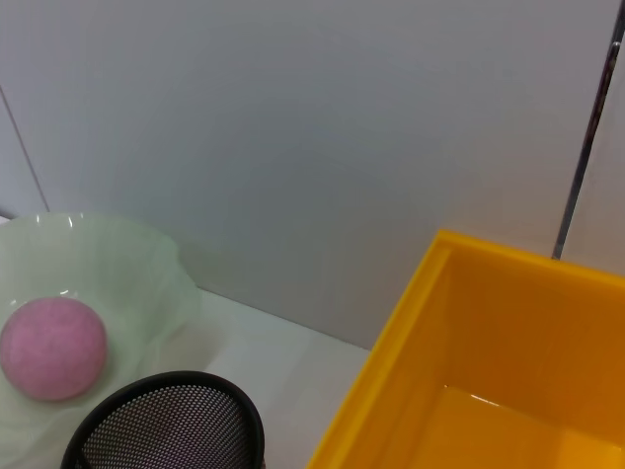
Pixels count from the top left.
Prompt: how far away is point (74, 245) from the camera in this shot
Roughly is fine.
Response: I'd say 46 centimetres.

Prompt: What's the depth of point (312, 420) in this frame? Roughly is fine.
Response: It's roughly 38 centimetres from the lens.

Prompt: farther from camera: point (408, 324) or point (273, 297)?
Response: It would be point (273, 297).

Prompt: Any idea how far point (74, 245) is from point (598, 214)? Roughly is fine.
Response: Close to 36 centimetres.

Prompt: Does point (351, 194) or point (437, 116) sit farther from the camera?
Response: Point (351, 194) is more distant.

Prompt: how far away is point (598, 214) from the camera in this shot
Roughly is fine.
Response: 29 centimetres.

